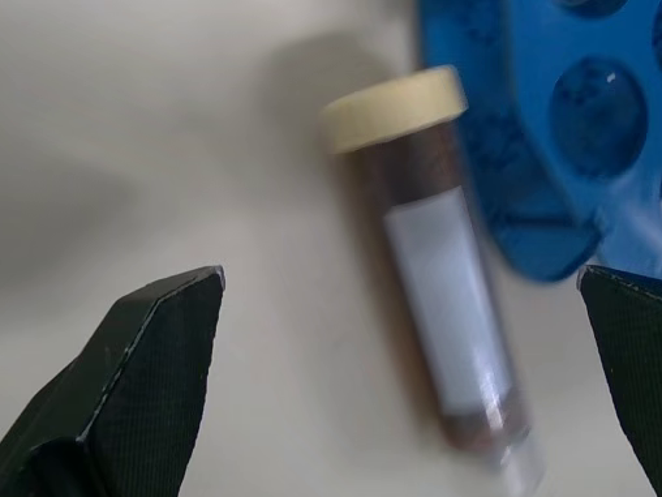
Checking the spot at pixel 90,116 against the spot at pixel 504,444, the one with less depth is the spot at pixel 90,116.
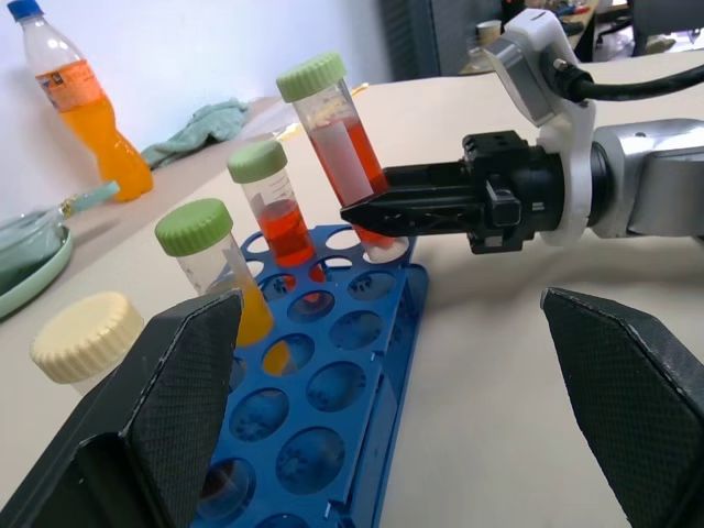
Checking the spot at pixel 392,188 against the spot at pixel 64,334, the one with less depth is the spot at pixel 64,334.
